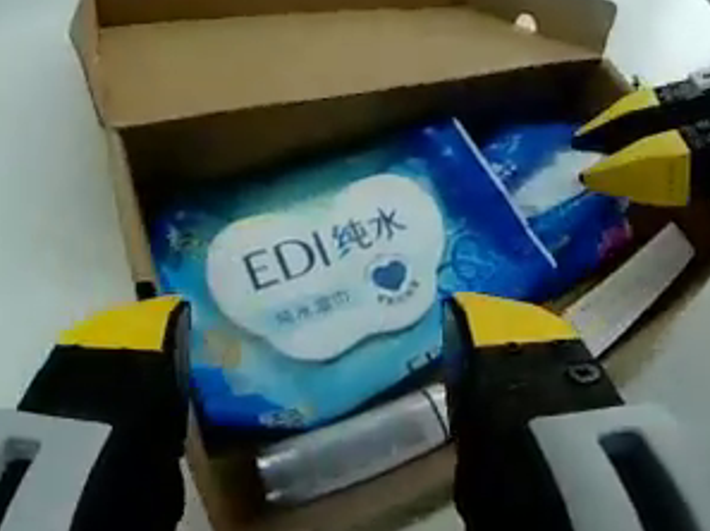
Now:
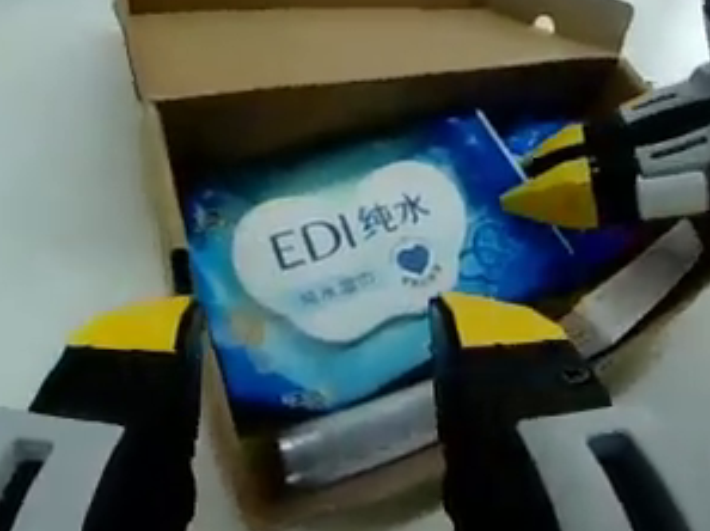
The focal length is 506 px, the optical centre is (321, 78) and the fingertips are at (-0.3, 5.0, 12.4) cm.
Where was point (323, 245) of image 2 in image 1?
[297, 263]
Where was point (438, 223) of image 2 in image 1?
[415, 238]
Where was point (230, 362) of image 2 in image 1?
[206, 384]
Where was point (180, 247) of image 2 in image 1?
[145, 279]
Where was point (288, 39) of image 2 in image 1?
[260, 48]
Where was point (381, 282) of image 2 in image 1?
[355, 300]
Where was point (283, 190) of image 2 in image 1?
[256, 207]
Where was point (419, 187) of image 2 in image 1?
[394, 201]
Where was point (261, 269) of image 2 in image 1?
[236, 288]
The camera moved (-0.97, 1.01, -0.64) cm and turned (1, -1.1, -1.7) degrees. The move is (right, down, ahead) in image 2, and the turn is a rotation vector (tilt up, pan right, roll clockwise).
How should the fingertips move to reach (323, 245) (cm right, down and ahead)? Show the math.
In image 1: (297, 263)
Lens distortion: too large to triangulate
Depth by eye ≈ 21.4 cm
Right of the camera ≈ 0.1 cm
Down from the camera ≈ 7.3 cm
Offset = (right, down, depth) − fingertips = (0.1, 7.3, 21.4) − (-0.3, 5.0, 12.4) = (0.4, 2.3, 9.0) cm
Is that point where the fingertips would close? no
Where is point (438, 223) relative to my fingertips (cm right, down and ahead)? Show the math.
In image 1: (415, 238)
Lens distortion: small
Without the rotation = (415, 238) rotated by (-1, 1.1, 1.7) degrees = (421, 251)
Shift in y = 251 − 223 = 28 px
Pixels from centre = 251 − 78 = 173 px
Depth = (focal length × move down − pixels from centre × move ahead) ÷ shift = (506 × 1.01 − 173 × (-0.64)) ÷ 28 = (511.06 − (-110.72)) ÷ 28 = 621.78 ÷ 28 = 22.2 cm
Right of the camera ≈ 5.4 cm
Down from the camera ≈ 6.7 cm
Offset = (right, down, depth) − fingertips = (5.4, 6.7, 22.2) − (-0.3, 5.0, 12.4) = (5.7, 1.7, 9.8) cm
Is that point where the fingertips would close? no
